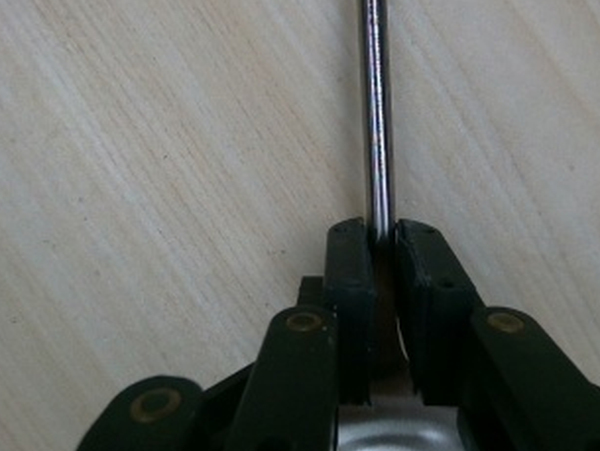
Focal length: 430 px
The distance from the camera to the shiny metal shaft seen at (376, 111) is 90 mm.
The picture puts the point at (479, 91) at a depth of 111 mm.
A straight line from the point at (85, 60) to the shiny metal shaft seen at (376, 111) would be 77 mm long.
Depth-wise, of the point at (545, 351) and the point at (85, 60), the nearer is the point at (545, 351).
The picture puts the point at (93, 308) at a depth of 116 mm.
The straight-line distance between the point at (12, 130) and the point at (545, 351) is 130 mm.
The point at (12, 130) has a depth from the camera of 116 mm.
